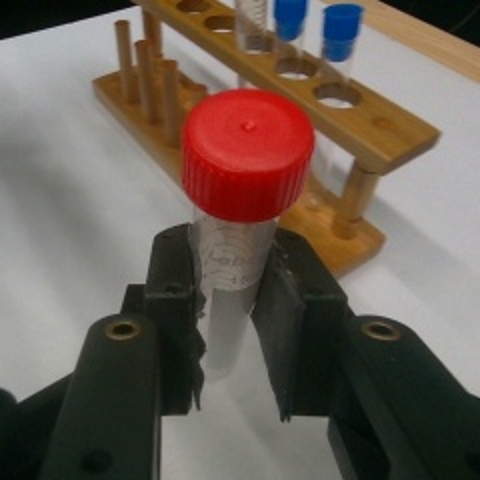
the blue cap @ (289, 25) distance to camera ... 0.200 metres.
the wooden rack depth from viewpoint ... 0.289 metres.
the red cap @ (247, 143) width across ... 0.017 metres.
estimated depth of the red cap @ (247, 143) ... 0.059 metres.
